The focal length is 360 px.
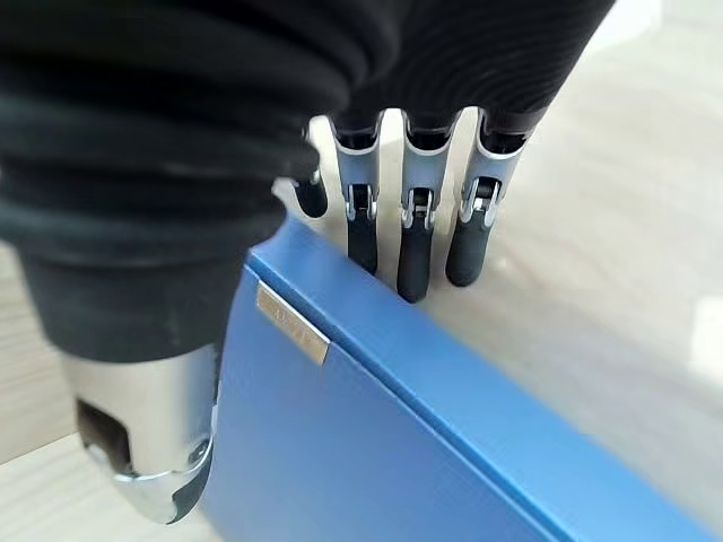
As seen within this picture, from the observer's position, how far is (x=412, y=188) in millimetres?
138

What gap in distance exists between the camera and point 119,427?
68mm

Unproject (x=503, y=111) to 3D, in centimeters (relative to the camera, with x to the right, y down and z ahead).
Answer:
(4.3, -4.8, 9.6)

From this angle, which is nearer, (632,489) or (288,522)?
(632,489)

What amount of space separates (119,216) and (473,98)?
8.2 centimetres

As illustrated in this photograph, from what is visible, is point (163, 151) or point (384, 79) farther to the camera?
point (384, 79)

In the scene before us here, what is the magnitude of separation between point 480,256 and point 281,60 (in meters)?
0.135

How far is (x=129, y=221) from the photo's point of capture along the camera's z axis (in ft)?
0.153

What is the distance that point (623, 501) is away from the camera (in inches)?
4.26

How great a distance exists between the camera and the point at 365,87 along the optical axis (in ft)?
0.257

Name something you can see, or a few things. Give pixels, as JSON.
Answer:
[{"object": "blue folder", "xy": [384, 442]}]

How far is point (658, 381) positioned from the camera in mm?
153

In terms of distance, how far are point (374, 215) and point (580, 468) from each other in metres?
0.115

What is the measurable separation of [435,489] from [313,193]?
130 millimetres

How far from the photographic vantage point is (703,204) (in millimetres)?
137

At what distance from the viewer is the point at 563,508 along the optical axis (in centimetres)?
9.8

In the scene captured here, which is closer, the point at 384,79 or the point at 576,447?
the point at 384,79

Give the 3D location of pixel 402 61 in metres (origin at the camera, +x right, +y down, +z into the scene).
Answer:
(0.011, -0.045, 0.071)
